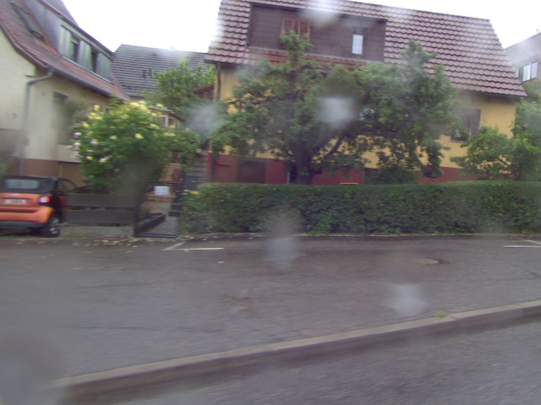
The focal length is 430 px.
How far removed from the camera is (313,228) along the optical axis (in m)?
10.5

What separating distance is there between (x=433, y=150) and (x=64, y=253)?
321 inches

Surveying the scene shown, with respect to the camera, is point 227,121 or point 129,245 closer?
point 129,245

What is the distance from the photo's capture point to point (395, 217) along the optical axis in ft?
34.3

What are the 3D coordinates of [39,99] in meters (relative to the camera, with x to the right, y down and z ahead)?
(-7.11, -3.11, 14.37)

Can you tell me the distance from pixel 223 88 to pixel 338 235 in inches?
247

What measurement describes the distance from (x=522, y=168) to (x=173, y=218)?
9746 mm

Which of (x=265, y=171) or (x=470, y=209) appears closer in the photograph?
(x=470, y=209)

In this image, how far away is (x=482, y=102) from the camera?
13.8 metres

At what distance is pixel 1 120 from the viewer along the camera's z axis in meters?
14.0

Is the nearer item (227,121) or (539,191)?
(227,121)

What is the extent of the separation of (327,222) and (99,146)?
5503mm

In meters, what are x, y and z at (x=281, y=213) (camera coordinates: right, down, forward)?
(0.27, 0.26, 10.55)

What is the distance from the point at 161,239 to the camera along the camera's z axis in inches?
403

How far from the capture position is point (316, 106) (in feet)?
29.8

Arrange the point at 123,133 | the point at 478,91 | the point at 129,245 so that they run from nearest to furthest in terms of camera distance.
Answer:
the point at 129,245 < the point at 123,133 < the point at 478,91

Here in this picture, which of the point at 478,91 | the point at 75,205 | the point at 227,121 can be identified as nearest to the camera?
the point at 227,121

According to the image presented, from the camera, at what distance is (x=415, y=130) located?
8.90 metres

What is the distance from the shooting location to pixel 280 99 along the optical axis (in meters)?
11.2

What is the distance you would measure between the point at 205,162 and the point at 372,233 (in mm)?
8112

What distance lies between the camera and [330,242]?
8.74 meters

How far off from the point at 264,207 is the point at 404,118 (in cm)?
400

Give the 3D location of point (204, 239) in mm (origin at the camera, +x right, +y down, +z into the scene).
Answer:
(-1488, 806, 10284)
